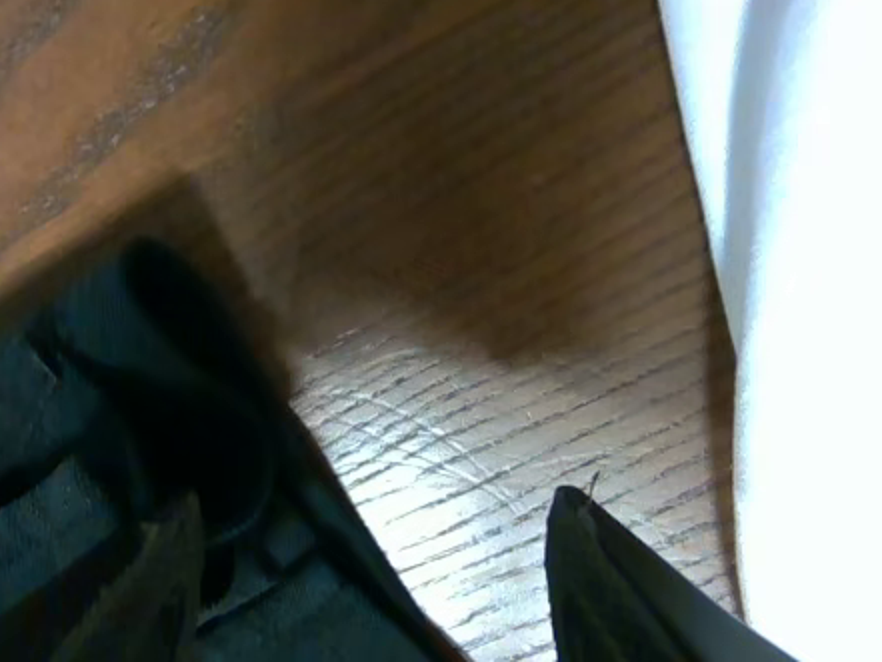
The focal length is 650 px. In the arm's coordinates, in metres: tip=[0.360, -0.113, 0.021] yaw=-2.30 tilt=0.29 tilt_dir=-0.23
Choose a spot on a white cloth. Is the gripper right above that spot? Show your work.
White cloth: at (847, 43)
Where the gripper would land: (399, 450)
Gap right in the image ≈ 0.068 m
Gap up in the image ≈ 0.073 m
Image right, in the arm's axes = (cos(yaw), sin(yaw)) = (cos(-2.30), sin(-2.30)) = (-0.666, -0.746)
Image up, in the arm's axes = (-sin(yaw), cos(yaw)) = (0.746, -0.666)
Move = gap right × image right + gap up × image up = 0.068 × (-0.666, -0.746) + 0.073 × (0.746, -0.666) = (0.009, -0.099) m
Goal = tip + move = (0.360, -0.113) + (0.009, -0.099) = (0.369, -0.212) m
Distance to move = √(0.009² + (-0.099)²) = 0.099 m
Lined up (within 0.02 m)? 0.099 ≥ 0.02, so no
